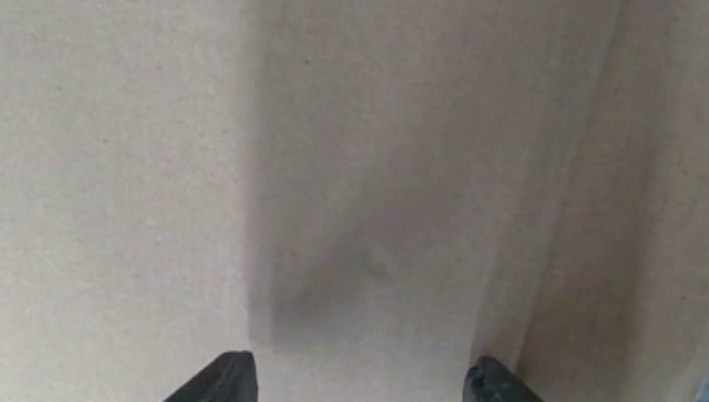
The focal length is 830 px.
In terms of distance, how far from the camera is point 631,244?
0.13 metres

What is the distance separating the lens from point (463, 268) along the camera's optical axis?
137mm

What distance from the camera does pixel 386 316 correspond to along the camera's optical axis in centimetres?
14.5

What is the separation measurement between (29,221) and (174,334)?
0.03 metres

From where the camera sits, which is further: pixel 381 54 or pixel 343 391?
pixel 343 391

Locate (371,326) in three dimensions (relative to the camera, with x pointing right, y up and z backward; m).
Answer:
(0.003, -0.023, -0.147)

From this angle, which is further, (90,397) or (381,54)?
(90,397)

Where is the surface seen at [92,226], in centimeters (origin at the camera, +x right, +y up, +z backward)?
(-4.8, -0.5, -15.3)

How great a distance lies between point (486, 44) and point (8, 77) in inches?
3.18

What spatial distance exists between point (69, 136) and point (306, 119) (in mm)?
44

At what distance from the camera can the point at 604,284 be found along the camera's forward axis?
131 millimetres

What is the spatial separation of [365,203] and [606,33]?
4.6 cm

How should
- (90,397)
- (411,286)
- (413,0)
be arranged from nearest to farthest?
(413,0)
(411,286)
(90,397)

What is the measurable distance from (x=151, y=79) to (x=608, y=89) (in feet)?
0.23

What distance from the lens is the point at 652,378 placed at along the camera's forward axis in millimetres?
137

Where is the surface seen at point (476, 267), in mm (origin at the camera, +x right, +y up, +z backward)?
(20, -11, -136)

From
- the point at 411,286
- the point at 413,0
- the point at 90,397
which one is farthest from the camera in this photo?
the point at 90,397

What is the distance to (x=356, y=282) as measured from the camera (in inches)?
5.65

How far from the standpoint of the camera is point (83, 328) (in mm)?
165

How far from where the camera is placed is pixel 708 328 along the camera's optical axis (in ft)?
0.43

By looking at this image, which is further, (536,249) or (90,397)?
(90,397)

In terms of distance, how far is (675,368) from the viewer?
13.5 centimetres

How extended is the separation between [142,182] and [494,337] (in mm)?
67
